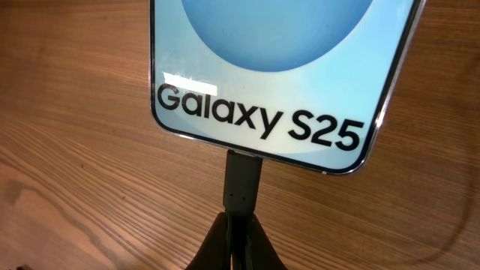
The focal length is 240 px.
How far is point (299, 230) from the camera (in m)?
0.267
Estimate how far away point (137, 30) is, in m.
0.398
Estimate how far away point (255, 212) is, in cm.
28.6
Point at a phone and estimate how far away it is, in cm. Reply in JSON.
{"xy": [274, 70], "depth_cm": 6.3}
